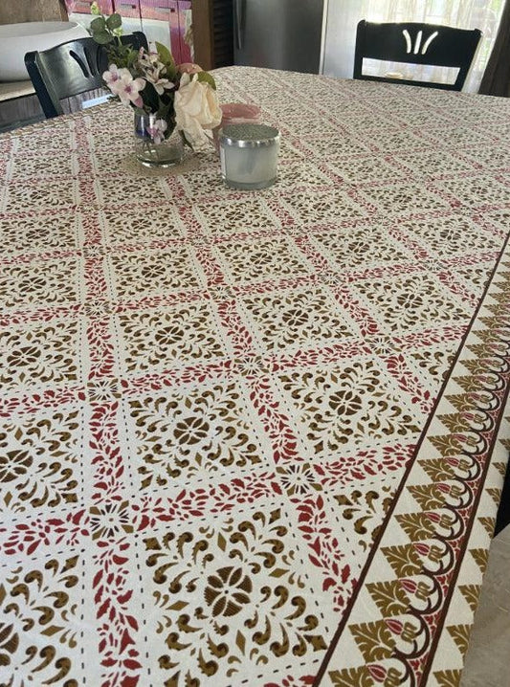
<question>Along the viewing direction, how far away is the clear glass vase near (157, 142)? [m] Format: JSON</question>
<answer>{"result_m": 1.43}</answer>
<question>How far do you reckon the clear glass vase near (157, 142) is from the white rose near (196, 110)? [m] Format: JSON</question>
<answer>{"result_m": 0.13}</answer>
<question>Can you estimate how far the metal candle lid near (249, 136) is from the candle jar near (249, 155)? [m] Format: JSON</question>
<answer>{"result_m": 0.03}</answer>
<question>Say the depth of the metal candle lid near (249, 136). [m] Format: JSON</question>
<answer>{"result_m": 1.35}</answer>
